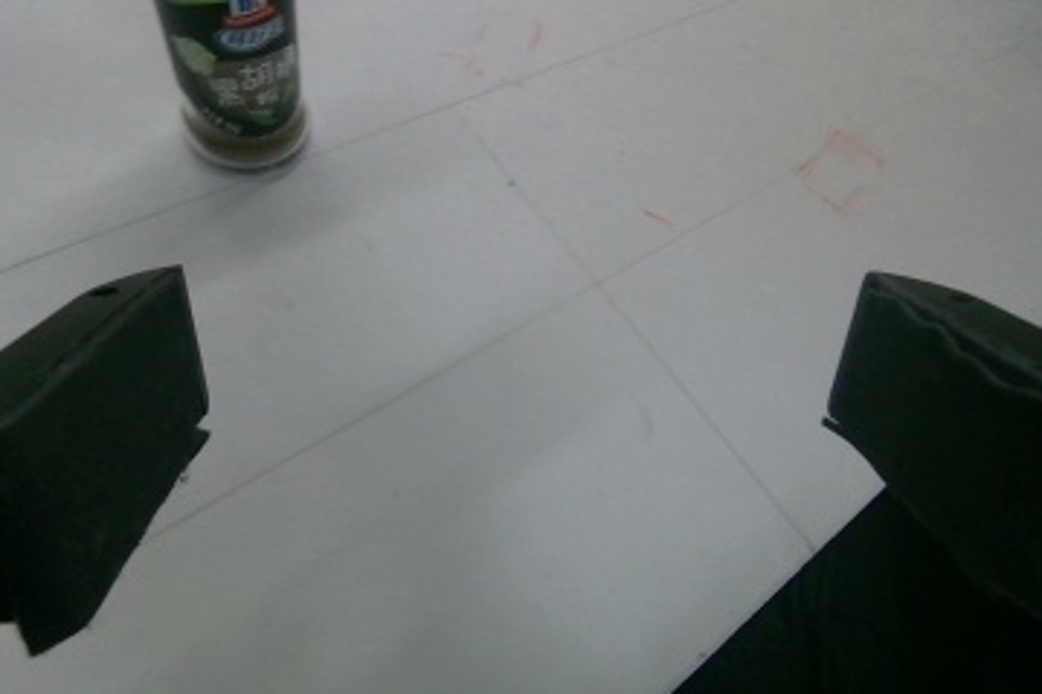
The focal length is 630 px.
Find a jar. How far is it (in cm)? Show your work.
Position in the image: (233, 79)
Endpoints: (181, 88), (299, 76)
Apparent span = √((299 − 181)² + (88 − 76)²) = 119 px
Real span ≈ 3.4 cm
Distance = focal length × real span / apparent span = 630 × 3.4 / 119 = 18.0 cm
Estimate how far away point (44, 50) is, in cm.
22.0
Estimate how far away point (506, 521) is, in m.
0.177
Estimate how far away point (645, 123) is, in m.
0.258
